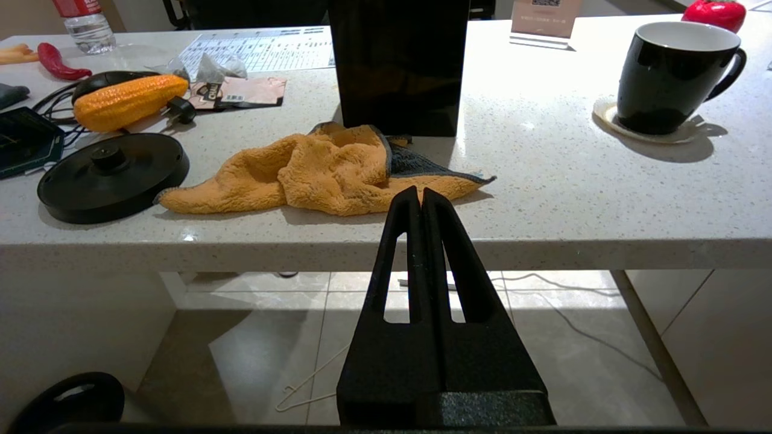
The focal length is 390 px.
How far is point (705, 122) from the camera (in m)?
0.456
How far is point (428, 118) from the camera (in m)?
0.444
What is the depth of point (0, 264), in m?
0.362
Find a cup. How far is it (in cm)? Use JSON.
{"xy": [669, 78], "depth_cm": 38.7}
